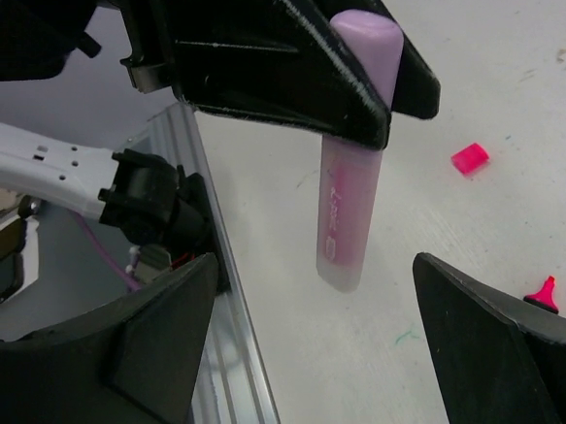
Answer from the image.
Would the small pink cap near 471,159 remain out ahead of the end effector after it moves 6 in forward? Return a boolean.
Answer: true
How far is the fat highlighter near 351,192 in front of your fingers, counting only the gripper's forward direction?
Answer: roughly 0.2 in
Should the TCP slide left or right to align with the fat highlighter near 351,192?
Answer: right
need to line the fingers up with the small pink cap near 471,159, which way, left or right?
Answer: right
